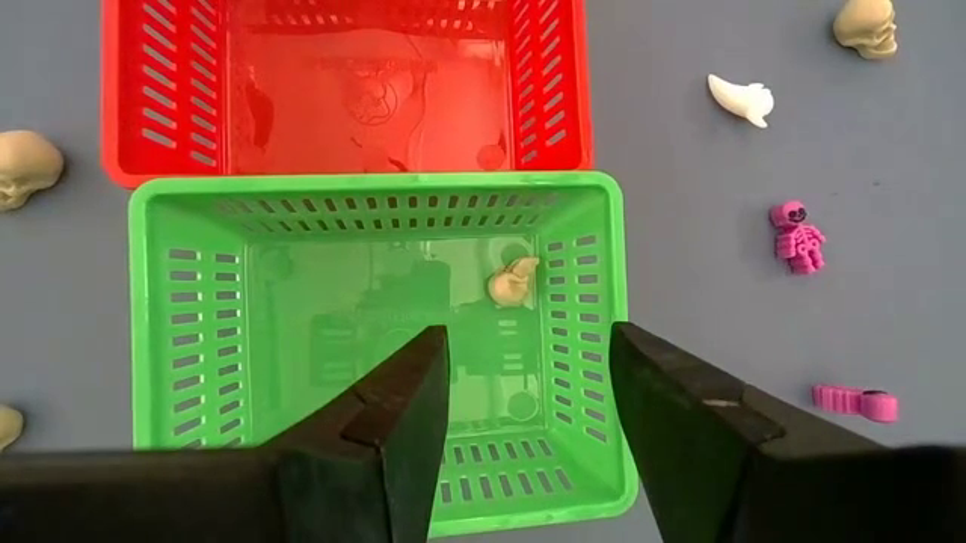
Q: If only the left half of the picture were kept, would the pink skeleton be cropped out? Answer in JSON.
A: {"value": "yes"}
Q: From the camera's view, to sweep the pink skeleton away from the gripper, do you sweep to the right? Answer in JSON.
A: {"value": "yes"}
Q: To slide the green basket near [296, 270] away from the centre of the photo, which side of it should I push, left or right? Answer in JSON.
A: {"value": "right"}
